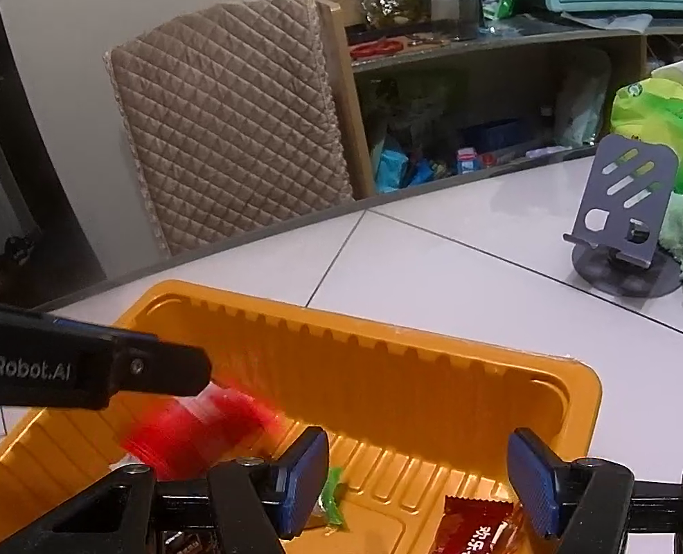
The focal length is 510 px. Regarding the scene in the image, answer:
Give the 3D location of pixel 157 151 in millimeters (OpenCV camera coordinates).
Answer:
(-377, -255, 986)

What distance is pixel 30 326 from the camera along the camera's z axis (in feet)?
0.326

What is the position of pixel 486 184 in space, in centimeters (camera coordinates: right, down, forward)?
(13.8, -9.1, 47.9)

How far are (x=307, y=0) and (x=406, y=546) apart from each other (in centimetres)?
93.6

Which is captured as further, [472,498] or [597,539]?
[472,498]

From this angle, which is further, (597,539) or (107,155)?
(107,155)

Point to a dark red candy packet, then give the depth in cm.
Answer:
[475,542], 18.6 cm

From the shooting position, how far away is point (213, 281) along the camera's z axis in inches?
17.45

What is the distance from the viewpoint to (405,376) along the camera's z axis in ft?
0.768

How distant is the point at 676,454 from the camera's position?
8.25 inches

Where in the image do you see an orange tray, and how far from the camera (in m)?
[392, 348], 0.232 m

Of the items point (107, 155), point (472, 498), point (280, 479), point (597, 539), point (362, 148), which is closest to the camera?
point (597, 539)

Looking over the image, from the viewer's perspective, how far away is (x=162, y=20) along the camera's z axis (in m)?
1.056

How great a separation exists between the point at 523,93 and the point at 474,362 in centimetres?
120.5

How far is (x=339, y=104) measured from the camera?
933 millimetres

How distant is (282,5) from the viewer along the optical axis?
88.7cm

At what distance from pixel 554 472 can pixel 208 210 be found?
1034 mm

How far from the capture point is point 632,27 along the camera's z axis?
2.667 ft

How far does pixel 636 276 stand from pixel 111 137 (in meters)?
1.233

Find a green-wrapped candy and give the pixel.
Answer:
[333, 501]
